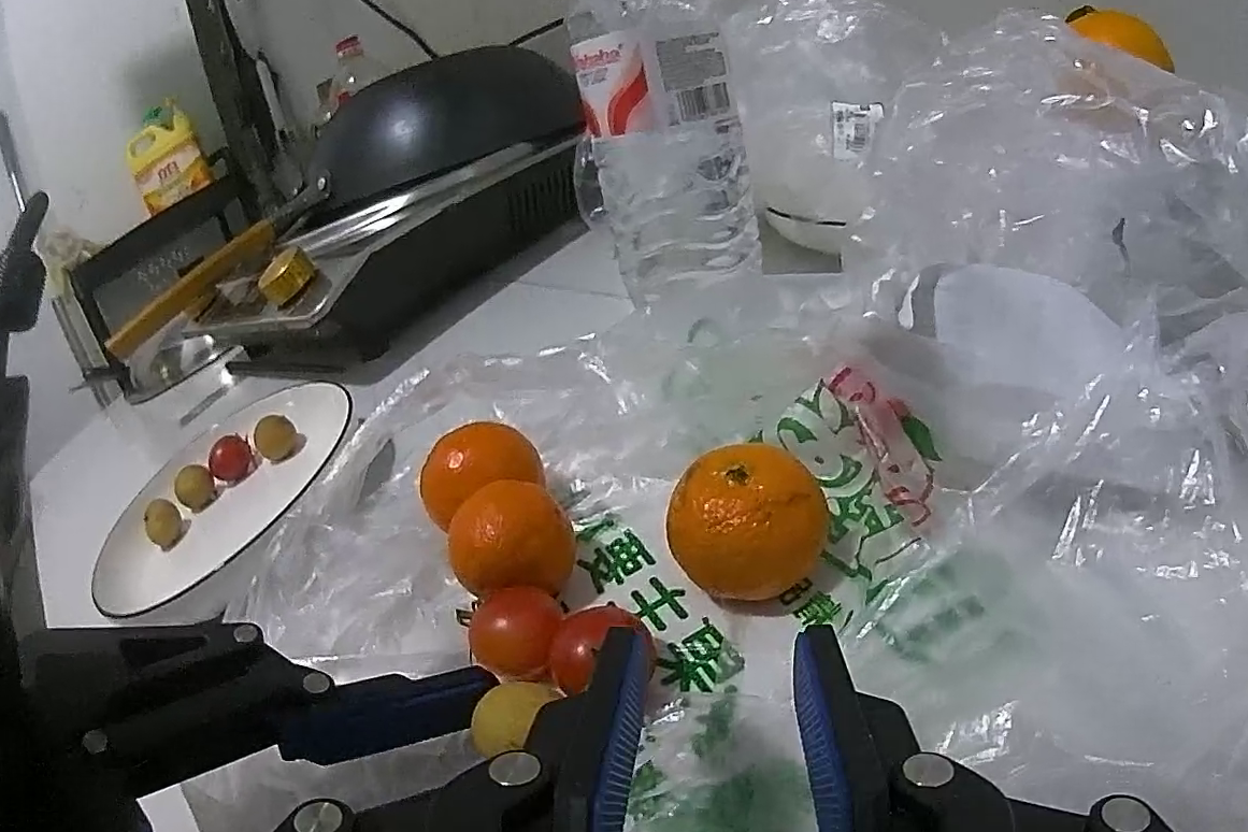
Operator: A robot reported the wooden handle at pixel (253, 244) as the more distant object compared with the orange at pixel (748, 516). Was that report accurate?
Robot: Yes
Operator: If the image were flipped only top to bottom, which side of the orange at pixel (748, 516) would the wooden handle be on, left or right?
Robot: Left
Operator: To crop away whatever lies beyond the red tomato at pixel (515, 622), on the side opposite the wooden handle, which edge of the image would you trim, left or right?
Robot: Right
Operator: If a scanner bar swept this photo starting at its right side, which would it pass over sooner, the red tomato at pixel (515, 622) or the orange at pixel (748, 516)?
Robot: The orange
